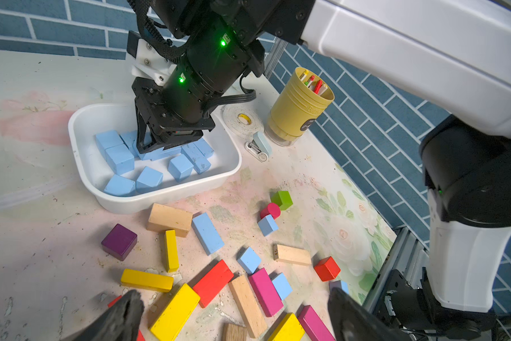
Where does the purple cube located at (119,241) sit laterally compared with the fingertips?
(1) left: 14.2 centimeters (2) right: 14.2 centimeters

1

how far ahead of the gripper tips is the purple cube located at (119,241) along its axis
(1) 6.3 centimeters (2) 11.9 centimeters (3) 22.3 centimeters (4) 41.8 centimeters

2

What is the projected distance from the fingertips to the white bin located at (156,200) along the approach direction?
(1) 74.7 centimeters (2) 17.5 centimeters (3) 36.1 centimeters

2

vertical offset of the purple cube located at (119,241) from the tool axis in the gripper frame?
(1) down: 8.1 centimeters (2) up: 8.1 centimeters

1

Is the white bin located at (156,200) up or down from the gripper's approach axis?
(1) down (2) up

1

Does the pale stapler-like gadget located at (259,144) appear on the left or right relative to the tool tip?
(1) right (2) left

1

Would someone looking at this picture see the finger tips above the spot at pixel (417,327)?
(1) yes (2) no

1

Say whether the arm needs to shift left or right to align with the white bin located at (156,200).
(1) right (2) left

2

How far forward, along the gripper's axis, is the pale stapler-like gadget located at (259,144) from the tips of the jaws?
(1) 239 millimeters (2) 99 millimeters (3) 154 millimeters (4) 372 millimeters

4

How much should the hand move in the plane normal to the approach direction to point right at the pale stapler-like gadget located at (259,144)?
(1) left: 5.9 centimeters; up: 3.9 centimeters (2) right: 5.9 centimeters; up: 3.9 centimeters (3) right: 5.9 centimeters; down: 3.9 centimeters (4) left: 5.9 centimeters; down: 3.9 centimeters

3

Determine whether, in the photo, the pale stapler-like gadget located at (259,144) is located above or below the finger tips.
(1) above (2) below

1

